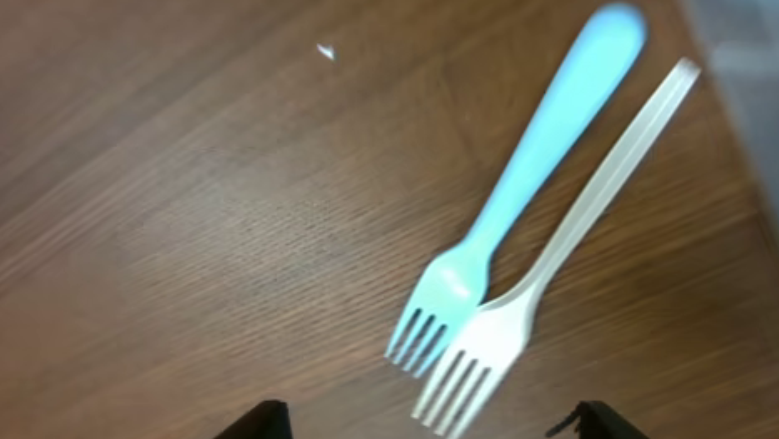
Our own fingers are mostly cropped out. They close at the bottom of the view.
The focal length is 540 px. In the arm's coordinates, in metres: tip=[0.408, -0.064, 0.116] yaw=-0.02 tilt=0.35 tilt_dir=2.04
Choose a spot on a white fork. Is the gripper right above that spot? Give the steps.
White fork: pixel (487, 348)
Where the gripper would land: (486, 273)
Error right in the image ≈ 0.002 m
Error up in the image ≈ -0.033 m
Image right, in the arm's axes = (cos(yaw), sin(yaw)) = (cos(-0.02), sin(-0.02)) = (1.000, -0.020)
Image up, in the arm's axes = (-sin(yaw), cos(yaw)) = (0.020, 1.000)
Move = error right × image right + error up × image up = 0.002 × (1.000, -0.020) + (-0.033) × (0.020, 1.000) = (0.001, -0.033) m
Goal = tip + move = (0.408, -0.064) + (0.001, -0.033) = (0.409, -0.097) m
Distance to move = √(0.001² + (-0.033)²) = 0.033 m
Lined up (within 0.02 m)? 0.033 ≥ 0.02, so no
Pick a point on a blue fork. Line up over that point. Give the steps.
Blue fork: pixel (449, 289)
Where the gripper would land: (486, 273)
Error right in the image ≈ -0.015 m
Error up in the image ≈ -0.008 m
Image right, in the arm's axes = (cos(yaw), sin(yaw)) = (cos(-0.02), sin(-0.02)) = (1.000, -0.020)
Image up, in the arm's axes = (-sin(yaw), cos(yaw)) = (0.020, 1.000)
Move = error right × image right + error up × image up = -0.015 × (1.000, -0.020) + (-0.008) × (0.020, 1.000) = (-0.015, -0.008) m
Goal = tip + move = (0.408, -0.064) + (-0.015, -0.008) = (0.393, -0.072) m
Distance to move = √((-0.015)² + (-0.008)²) = 0.017 m
Lined up before moving (within 0.02 m)? 0.017 < 0.02, so yes
